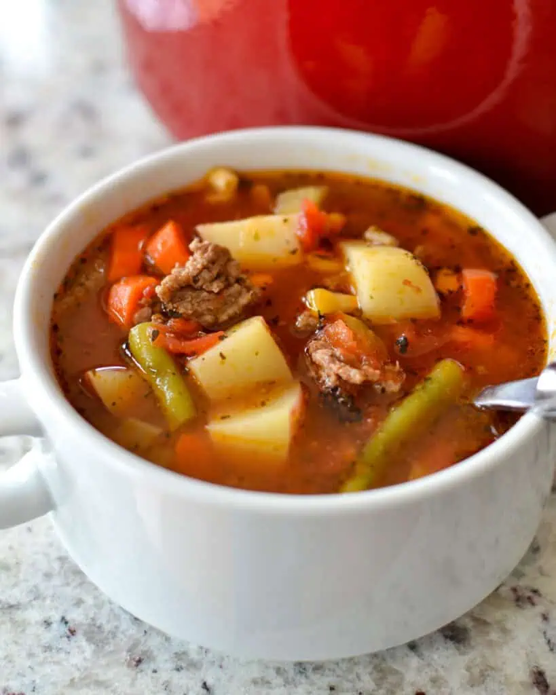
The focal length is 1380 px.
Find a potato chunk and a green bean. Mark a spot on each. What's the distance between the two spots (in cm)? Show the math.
Potato chunk: pixel (240, 360), depth ≈ 30.6 cm
Green bean: pixel (406, 423), depth ≈ 29.5 cm
Difference across the image ≈ 3.8 cm
Depth difference = 30.6 − 29.5 = 1.1 cm
Distance = √(difference across the image² + depth difference²) = √(3.8² + 1.1²) = 4.0 cm
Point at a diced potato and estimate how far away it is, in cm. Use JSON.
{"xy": [258, 239], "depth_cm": 33.7}
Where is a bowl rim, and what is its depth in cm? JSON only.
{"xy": [242, 497], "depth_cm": 26.5}
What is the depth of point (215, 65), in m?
0.360
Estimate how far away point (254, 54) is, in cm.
35.1
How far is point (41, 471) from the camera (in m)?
0.296
